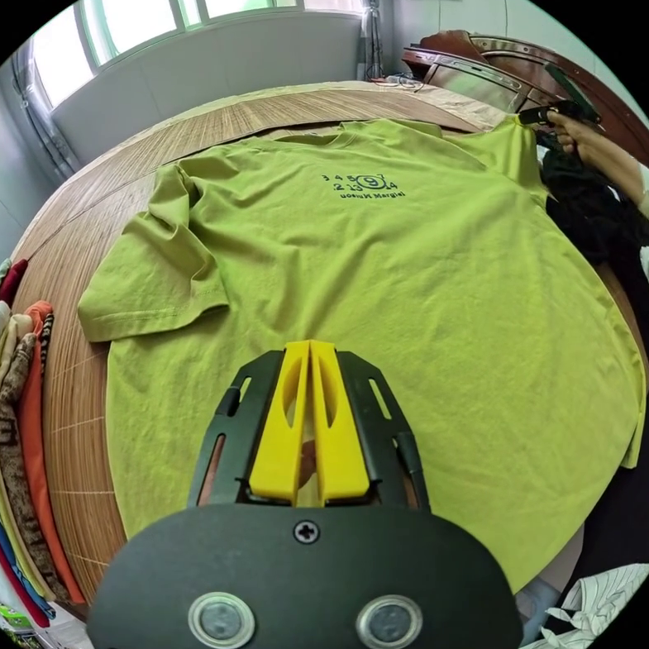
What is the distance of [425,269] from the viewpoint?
0.217 m

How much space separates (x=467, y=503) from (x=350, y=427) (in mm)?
133

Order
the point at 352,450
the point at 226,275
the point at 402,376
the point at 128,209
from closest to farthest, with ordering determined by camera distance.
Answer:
the point at 352,450
the point at 402,376
the point at 226,275
the point at 128,209

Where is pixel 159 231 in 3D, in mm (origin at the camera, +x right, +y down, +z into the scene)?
(-183, -112, 214)

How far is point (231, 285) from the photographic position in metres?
0.208

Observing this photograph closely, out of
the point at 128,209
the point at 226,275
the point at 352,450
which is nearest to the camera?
the point at 352,450

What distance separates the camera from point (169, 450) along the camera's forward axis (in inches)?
5.39

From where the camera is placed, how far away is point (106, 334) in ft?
0.548

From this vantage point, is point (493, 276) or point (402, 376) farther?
point (493, 276)

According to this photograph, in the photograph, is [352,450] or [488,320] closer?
[352,450]

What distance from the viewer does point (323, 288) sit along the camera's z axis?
0.207 m

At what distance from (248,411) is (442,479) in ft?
0.460

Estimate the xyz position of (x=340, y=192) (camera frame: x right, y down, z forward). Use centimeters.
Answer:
(2.3, -17.7, 28.7)

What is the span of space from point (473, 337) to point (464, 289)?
5.2cm

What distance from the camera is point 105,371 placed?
0.544ft

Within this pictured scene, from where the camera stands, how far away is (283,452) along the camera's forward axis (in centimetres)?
6.6

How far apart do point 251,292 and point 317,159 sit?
291 mm

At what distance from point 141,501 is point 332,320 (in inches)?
8.74

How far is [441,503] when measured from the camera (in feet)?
0.383

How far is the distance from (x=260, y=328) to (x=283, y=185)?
229 mm

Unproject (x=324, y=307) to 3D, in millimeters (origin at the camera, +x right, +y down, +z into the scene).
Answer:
(0, -15, 197)

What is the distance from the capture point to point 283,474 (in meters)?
0.059
